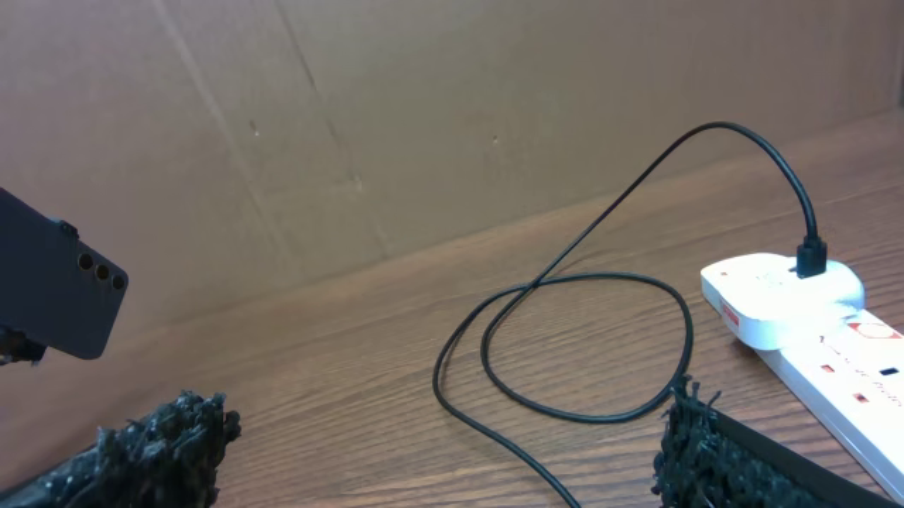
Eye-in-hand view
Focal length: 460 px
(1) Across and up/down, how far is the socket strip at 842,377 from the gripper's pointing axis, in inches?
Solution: The alignment correction needed for the socket strip at 842,377 in the tool frame is 8.5 in right and 3.7 in down.
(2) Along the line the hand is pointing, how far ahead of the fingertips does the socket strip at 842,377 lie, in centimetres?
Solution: The approach depth from the fingertips to the socket strip at 842,377 is about 12.8 cm.
